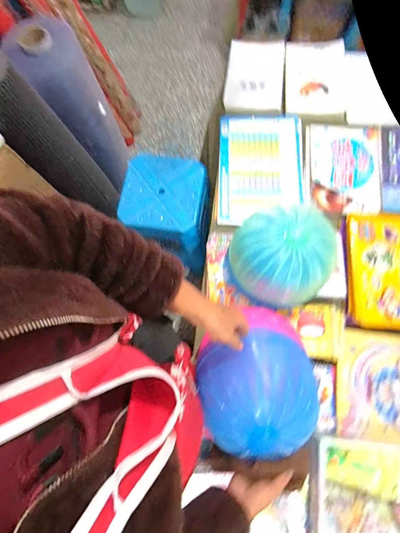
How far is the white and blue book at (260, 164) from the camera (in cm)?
83.7
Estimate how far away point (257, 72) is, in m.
0.882
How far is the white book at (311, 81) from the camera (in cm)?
87.5
